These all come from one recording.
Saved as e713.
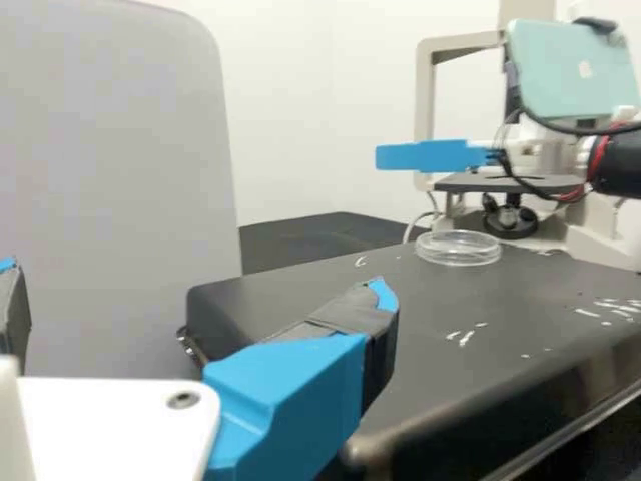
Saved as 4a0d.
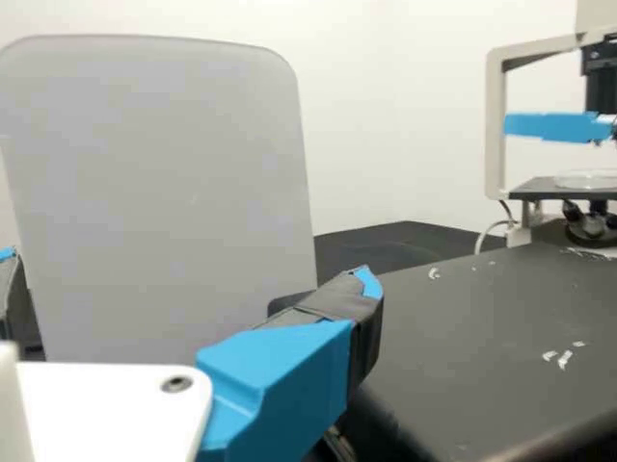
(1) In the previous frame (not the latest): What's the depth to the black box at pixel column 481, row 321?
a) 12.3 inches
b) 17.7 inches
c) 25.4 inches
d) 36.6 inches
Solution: a
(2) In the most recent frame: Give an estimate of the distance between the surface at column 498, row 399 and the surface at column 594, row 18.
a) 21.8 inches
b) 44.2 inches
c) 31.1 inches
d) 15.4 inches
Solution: a
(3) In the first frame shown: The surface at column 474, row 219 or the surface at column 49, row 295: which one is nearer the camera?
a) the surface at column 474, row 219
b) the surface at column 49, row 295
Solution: b
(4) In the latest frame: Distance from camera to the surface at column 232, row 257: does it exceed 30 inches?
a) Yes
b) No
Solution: b
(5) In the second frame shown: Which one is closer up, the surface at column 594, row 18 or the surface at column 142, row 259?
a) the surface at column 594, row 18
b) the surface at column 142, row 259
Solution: b
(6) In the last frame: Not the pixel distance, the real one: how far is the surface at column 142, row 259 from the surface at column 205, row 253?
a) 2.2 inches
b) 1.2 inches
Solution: a
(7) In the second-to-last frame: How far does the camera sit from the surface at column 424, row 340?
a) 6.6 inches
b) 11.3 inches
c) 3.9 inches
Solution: b
